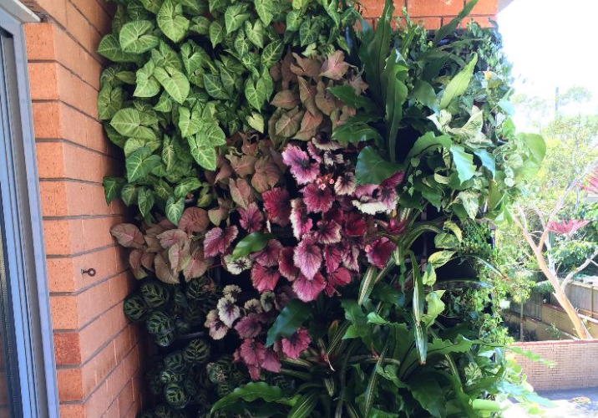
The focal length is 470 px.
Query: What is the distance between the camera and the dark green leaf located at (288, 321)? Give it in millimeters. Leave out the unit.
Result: 1279
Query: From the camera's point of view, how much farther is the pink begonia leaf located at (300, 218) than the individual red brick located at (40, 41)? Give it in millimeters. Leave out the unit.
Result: 259
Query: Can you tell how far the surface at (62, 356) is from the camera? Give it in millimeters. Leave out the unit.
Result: 1074
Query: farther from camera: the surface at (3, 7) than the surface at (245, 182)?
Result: no
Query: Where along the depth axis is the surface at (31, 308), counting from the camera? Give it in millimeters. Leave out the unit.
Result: 1038
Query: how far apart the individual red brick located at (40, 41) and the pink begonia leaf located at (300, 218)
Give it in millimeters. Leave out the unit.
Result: 747
